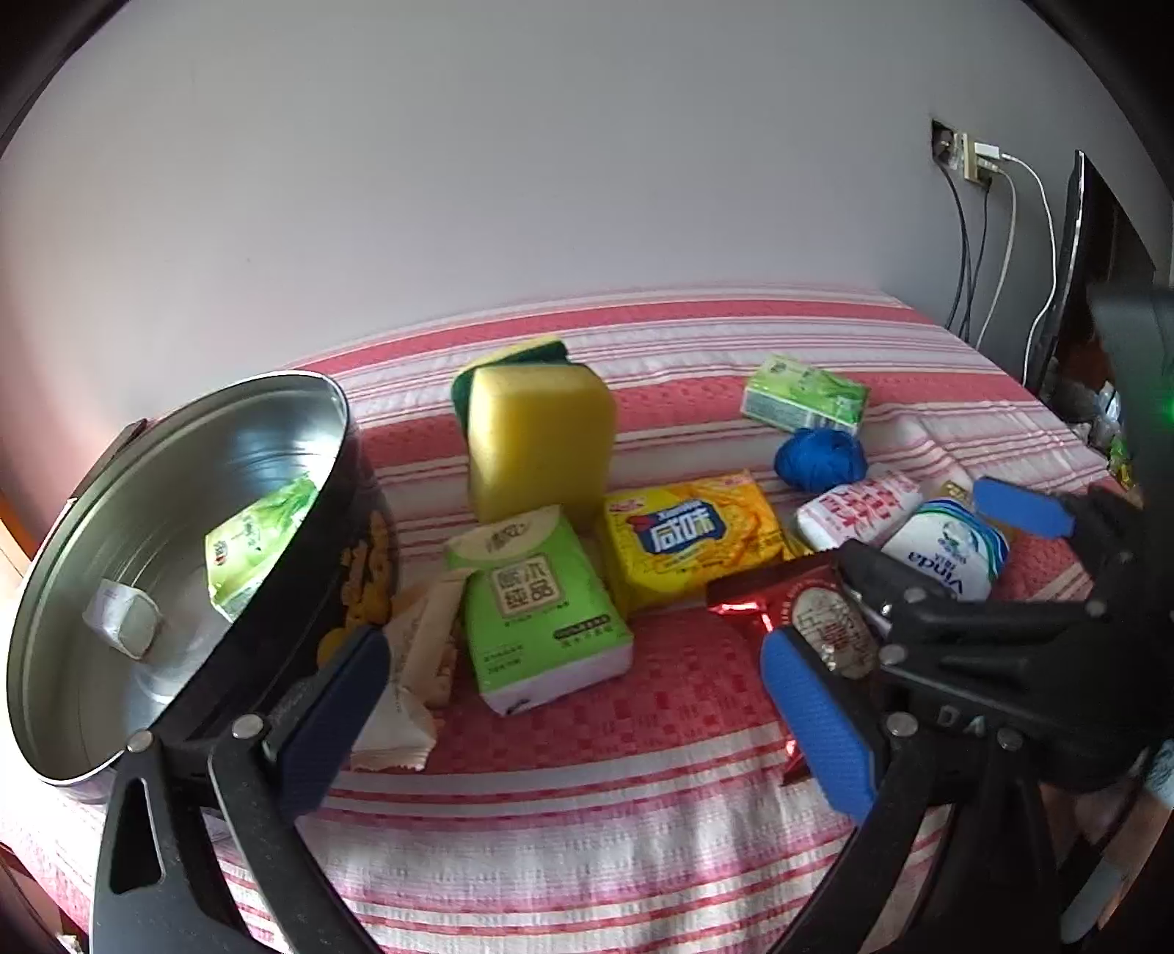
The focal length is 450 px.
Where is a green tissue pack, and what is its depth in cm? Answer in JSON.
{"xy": [544, 627], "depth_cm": 12.2}
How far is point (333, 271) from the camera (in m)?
0.34
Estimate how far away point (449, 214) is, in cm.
32.4
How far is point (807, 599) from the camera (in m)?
0.12
